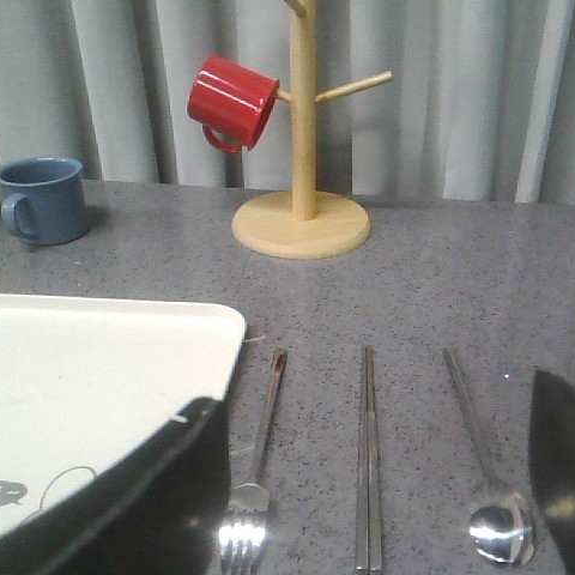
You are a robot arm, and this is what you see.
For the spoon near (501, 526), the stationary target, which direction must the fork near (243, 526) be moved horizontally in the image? Right
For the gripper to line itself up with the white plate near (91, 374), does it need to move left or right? Left
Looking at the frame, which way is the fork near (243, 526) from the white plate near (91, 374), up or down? Down
